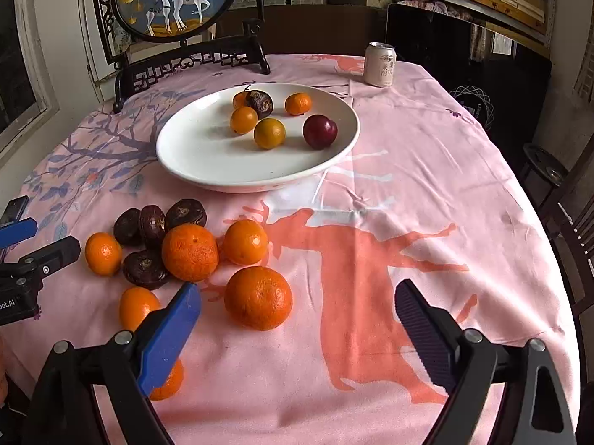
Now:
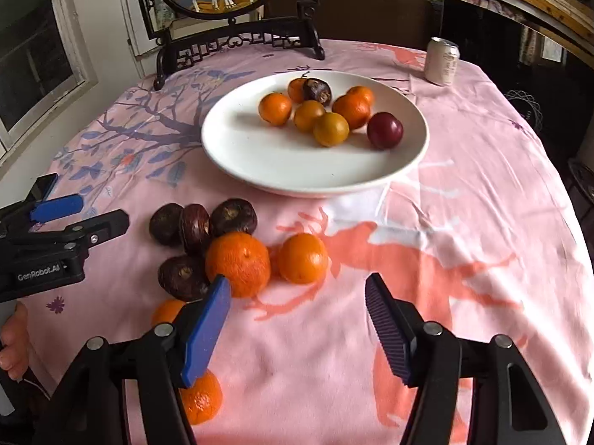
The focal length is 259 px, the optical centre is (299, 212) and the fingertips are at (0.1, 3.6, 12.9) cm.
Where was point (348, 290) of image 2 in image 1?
[289, 268]
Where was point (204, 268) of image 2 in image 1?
[161, 255]
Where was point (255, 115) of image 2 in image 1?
[203, 128]
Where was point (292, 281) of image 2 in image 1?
[238, 262]
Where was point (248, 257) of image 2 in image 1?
[197, 241]
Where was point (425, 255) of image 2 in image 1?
[360, 231]
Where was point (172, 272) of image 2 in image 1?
[135, 264]
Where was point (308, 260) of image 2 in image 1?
[248, 241]
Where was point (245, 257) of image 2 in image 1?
[194, 241]
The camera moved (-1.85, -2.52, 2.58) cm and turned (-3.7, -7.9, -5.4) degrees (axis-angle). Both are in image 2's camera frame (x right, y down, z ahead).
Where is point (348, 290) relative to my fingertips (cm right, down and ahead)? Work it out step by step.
Match in image 1: (289, 268)
Lens distortion: too large to triangulate
Depth ~ 17.8 cm
Right of the camera ~ 3.5 cm
Down from the camera ~ 5.6 cm
Offset = (right, down, depth) - fingertips = (3.5, 5.6, 17.8) - (0.1, 3.6, 12.9) = (3.4, 2.0, 4.9) cm
Between the fingers? no
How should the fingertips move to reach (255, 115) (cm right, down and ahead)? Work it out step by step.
Match in image 1: (203, 128)
Lens distortion: small
Without the rotation = (203, 128) rotated by (3.7, 7.9, 5.4) degrees = (249, 106)
Shift in y = 106 - 115 = -9 px, too small to triangulate
Depth ~ 32.0 cm
Right of the camera ~ -5.9 cm
Down from the camera ~ -12.7 cm
Offset = (right, down, depth) - fingertips = (-5.9, -12.7, 32.0) - (0.1, 3.6, 12.9) = (-6.0, -16.3, 19.1) cm
Between the fingers? no
